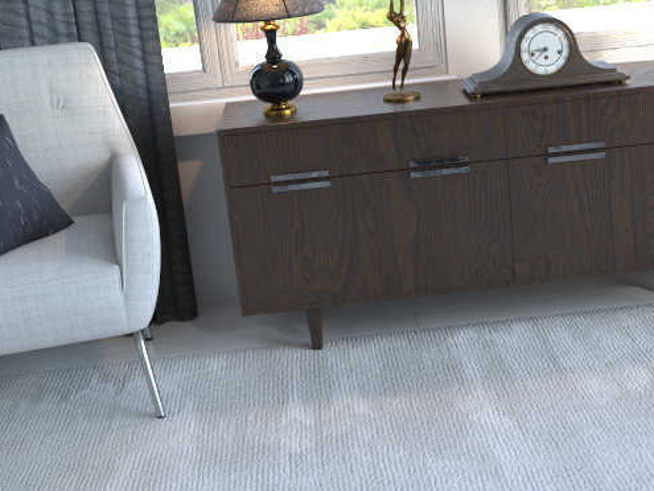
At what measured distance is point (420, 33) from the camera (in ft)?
10.7

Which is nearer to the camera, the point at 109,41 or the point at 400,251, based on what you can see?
the point at 400,251

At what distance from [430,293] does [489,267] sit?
17cm

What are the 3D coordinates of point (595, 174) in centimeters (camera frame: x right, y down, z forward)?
(67, -18, 289)

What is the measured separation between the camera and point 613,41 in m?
3.28

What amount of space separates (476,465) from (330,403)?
0.47 meters

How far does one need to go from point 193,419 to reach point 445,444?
62cm

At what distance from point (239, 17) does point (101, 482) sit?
1108mm

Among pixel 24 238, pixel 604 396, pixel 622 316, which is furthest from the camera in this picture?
pixel 622 316

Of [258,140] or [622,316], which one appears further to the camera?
[622,316]

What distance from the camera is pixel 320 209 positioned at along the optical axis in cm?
290

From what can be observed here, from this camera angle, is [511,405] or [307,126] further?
[307,126]

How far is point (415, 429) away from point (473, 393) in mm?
217

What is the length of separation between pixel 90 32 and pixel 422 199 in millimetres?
971

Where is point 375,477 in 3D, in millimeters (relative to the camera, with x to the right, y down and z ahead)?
(99, 465, 2350)

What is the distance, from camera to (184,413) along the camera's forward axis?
2.76 m

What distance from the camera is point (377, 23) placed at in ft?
10.8

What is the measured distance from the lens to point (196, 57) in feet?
10.8

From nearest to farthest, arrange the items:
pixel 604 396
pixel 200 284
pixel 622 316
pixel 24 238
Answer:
pixel 604 396 → pixel 24 238 → pixel 622 316 → pixel 200 284

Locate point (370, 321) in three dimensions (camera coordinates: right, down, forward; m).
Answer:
(0.12, 0.21, 3.21)

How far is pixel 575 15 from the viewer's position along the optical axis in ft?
10.8

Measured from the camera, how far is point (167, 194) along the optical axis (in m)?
3.24

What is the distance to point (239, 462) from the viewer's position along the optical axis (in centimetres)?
248
